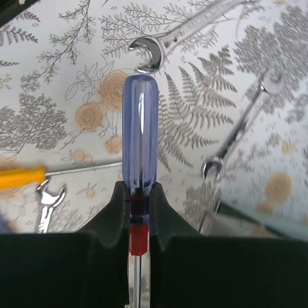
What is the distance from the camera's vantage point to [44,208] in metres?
0.257

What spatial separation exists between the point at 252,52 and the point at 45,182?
0.277 metres

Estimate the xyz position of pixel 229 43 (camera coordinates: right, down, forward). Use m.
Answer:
(0.087, -0.127, 0.293)

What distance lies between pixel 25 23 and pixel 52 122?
0.096 meters

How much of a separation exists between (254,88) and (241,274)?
0.312 m

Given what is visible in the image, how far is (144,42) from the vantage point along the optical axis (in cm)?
26.7

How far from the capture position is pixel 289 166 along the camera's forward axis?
33.4 cm

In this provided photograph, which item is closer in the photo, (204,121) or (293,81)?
(204,121)

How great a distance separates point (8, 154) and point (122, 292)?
0.740 feet

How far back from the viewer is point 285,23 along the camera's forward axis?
1.017 ft

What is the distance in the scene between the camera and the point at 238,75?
300 millimetres

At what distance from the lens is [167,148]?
0.940ft

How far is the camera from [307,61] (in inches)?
12.74

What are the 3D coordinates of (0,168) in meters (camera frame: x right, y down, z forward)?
(-0.153, 0.015, 0.243)

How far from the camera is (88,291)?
0.037 meters

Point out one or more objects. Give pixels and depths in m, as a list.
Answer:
- blue handle (140, 128): 0.125 m

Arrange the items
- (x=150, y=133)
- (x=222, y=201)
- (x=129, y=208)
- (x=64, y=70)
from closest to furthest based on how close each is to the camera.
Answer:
(x=129, y=208) → (x=150, y=133) → (x=64, y=70) → (x=222, y=201)

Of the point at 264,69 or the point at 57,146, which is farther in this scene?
the point at 264,69
